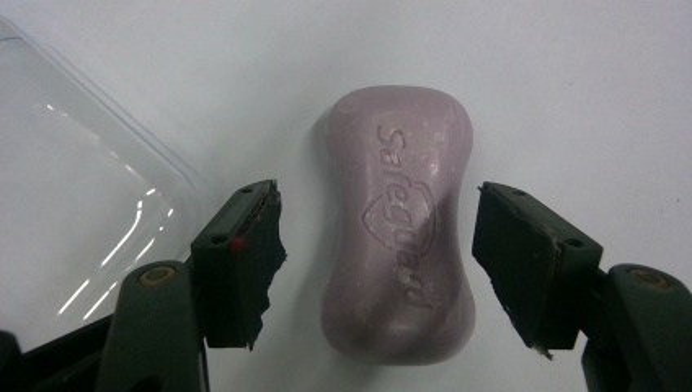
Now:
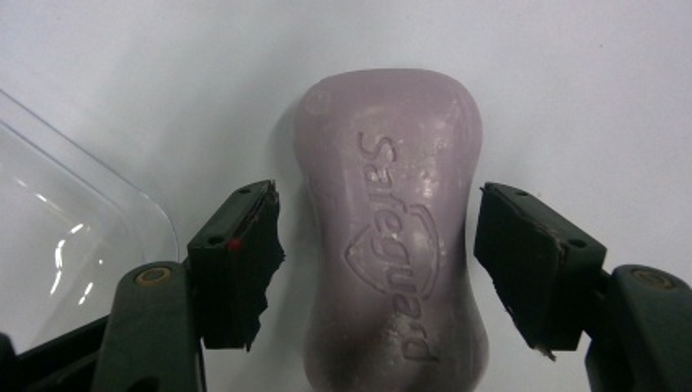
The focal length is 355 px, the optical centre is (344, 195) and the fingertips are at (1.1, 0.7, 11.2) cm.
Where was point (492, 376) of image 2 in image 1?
[481, 356]
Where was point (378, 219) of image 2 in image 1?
[389, 191]
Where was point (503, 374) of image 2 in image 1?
[490, 354]
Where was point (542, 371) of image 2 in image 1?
[536, 365]
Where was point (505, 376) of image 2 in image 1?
[492, 355]
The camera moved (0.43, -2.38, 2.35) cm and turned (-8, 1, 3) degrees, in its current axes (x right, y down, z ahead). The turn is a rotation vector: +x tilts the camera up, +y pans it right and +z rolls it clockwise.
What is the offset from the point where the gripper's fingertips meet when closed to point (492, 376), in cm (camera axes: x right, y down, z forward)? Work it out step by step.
In image 1: (481, 356)
Lens distortion: small
Without the rotation = (481, 356) rotated by (8, -1, -3) degrees = (474, 292)
Disparity in y = 292 − 376 = -84 px
Pixels from centre = 292 − 195 = 97 px
Depth = (focal length × move down − pixels from centre × move ahead) ÷ disparity = (355 × (-2.38) − 97 × 2.35) ÷ (-84) = (-844.9 − 227.95) ÷ (-84) = -1072.85 ÷ (-84) = 12.8 cm
Right of the camera = (x − centre x) × depth ÷ focal length = (492 − 344) × 12.8 ÷ 355 = 5.3 cm
Down from the camera = (y − centre y) × depth ÷ focal length = (376 − 195) × 12.8 ÷ 355 = 6.5 cm
Offset = (right, down, depth) − fingertips = (5.3, 6.5, 12.8) − (1.1, 0.7, 11.2) = (4.2, 5.8, 1.6) cm
Would the fingertips close on that exact spot? no
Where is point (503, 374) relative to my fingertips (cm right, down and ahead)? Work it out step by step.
In image 1: (490, 354)
Lens distortion: small
Without the rotation = (490, 354) rotated by (8, -1, -3) degrees = (482, 290)
Disparity in y = 290 − 374 = -84 px
Pixels from centre = 290 − 195 = 95 px
Depth = (focal length × move down − pixels from centre × move ahead) ÷ disparity = (355 × (-2.38) − 95 × 2.35) ÷ (-84) = (-844.9 − 223.25) ÷ (-84) = -1068.15 ÷ (-84) = 12.7 cm
Right of the camera = (x − centre x) × depth ÷ focal length = (503 − 344) × 12.7 ÷ 355 = 5.7 cm
Down from the camera = (y − centre y) × depth ÷ focal length = (374 − 195) × 12.7 ÷ 355 = 6.4 cm
Offset = (right, down, depth) − fingertips = (5.7, 6.4, 12.7) − (1.1, 0.7, 11.2) = (4.6, 5.7, 1.5) cm
Would the fingertips close on that exact spot? no
